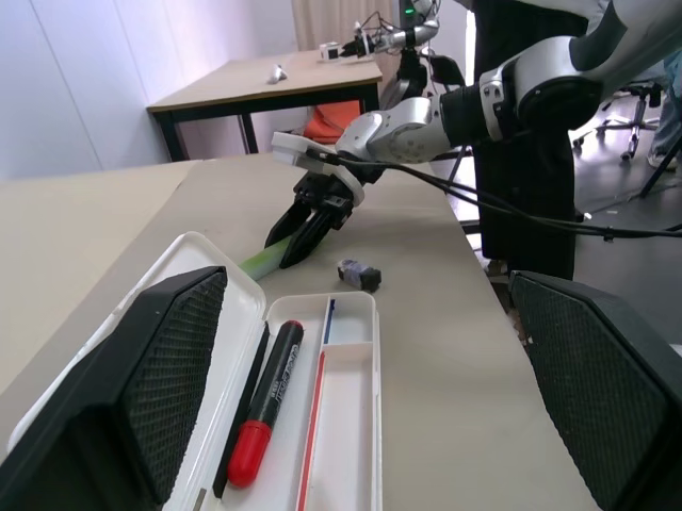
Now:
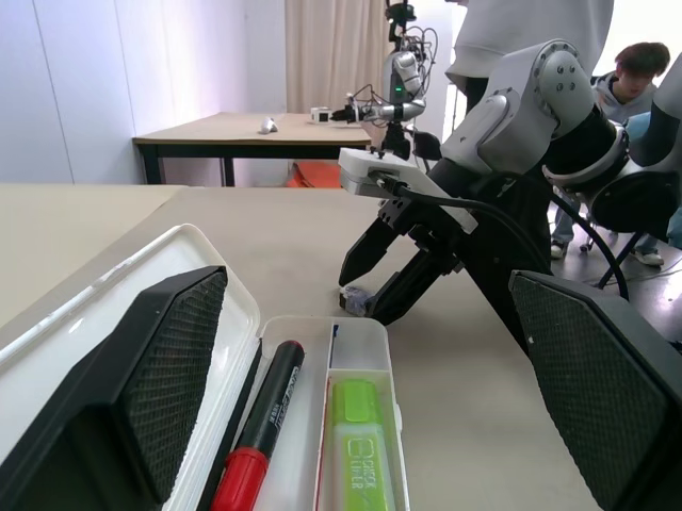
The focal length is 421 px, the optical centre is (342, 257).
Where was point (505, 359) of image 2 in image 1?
[489, 317]
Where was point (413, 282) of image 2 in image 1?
moved
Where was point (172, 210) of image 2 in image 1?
[187, 187]
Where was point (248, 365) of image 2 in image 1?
[256, 346]
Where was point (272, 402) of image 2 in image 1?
[274, 379]
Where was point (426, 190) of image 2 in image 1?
moved
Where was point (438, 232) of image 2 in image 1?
moved
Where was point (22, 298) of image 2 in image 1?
[68, 295]
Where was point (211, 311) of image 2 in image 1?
on the gripper
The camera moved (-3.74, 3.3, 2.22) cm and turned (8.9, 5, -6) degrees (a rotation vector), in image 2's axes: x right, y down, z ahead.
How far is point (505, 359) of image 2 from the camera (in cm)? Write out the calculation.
In image 1: (489, 317)
Lens distortion: small
Without the rotation = (489, 317) rotated by (-8.9, -5, 6) degrees = (443, 397)
Disparity in x = 443 − 505 = -62 px
Pixels from centre = 443 − 342 = 101 px
Depth = (focal length × move right − pixels from centre × move ahead) ÷ disparity = (421 × (-3.74) − 101 × 2.22) ÷ (-62) = (-1574.54 − 224.22) ÷ (-62) = -1798.76 ÷ (-62) = 29.0 cm
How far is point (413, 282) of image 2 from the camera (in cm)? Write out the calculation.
In image 1: it moved, so can't triangulate
Estimated depth ≈ 30.8 cm
